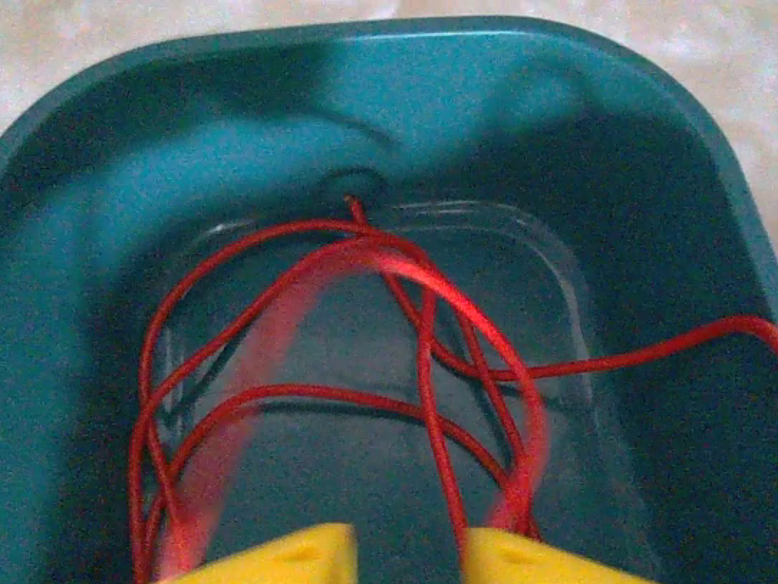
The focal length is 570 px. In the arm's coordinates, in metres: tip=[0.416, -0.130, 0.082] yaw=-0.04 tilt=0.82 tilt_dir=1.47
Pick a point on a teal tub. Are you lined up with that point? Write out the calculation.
Teal tub: at (643, 129)
Spot straight below the gripper: (391, 557)
Gap right in the picture ≈ 0.057 m
Gap up in the picture ≈ 0.097 m
Picture right, in the arm's axes = (cos(yaw), sin(yaw)) = (cos(-0.04), sin(-0.04)) = (0.999, -0.040)
Picture up, in the arm's axes = (-sin(yaw), cos(yaw)) = (0.040, 0.999)
Move = gap right × picture right + gap up × picture up = 0.057 × (0.999, -0.040) + 0.097 × (0.040, 0.999) = (0.061, 0.095) m
Goal = tip + move = (0.416, -0.130) + (0.061, 0.095) = (0.477, -0.035) m
Length of the move = √(0.061² + 0.095²) = 0.113 m
Lined up (within 0.02 m)? 0.113 ≥ 0.02, so no
